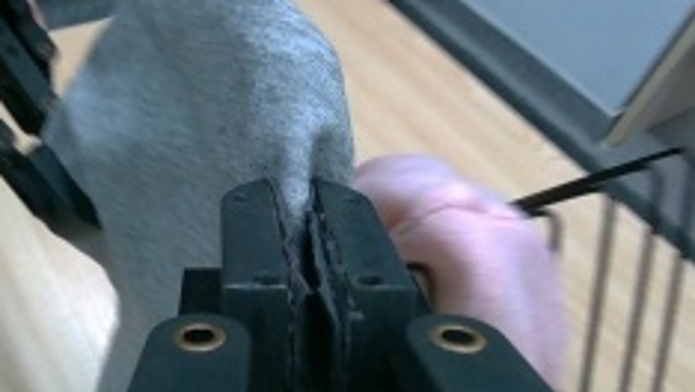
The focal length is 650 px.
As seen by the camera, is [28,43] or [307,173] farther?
[28,43]

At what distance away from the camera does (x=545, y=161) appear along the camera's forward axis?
1.866 feet

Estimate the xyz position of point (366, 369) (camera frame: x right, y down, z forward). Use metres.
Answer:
(0.002, 0.021, 0.078)

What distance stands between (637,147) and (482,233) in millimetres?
1542

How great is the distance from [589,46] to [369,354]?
1.61m

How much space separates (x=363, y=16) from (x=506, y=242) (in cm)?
47.8

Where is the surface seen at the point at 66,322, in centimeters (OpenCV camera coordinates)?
(-16.6, 7.6, 36.3)

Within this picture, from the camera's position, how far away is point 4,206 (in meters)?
0.40

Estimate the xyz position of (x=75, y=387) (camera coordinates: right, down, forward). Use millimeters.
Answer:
(-150, 107, 339)

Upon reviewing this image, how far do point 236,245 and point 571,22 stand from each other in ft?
5.31

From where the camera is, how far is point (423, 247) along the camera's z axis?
0.22m

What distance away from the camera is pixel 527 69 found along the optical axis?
1.69 m

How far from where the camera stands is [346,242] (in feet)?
0.29

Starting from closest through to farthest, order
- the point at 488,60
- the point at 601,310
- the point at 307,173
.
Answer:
1. the point at 307,173
2. the point at 601,310
3. the point at 488,60

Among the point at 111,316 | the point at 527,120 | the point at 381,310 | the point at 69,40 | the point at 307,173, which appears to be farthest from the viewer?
the point at 527,120

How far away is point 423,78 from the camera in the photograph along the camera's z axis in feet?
2.00

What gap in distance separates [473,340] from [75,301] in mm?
353

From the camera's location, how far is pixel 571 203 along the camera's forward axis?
0.54 meters

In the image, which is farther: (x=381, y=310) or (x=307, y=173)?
(x=307, y=173)

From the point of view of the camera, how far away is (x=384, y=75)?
1.962 ft

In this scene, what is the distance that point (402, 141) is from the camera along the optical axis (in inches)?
21.37

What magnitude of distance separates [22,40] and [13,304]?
211 mm
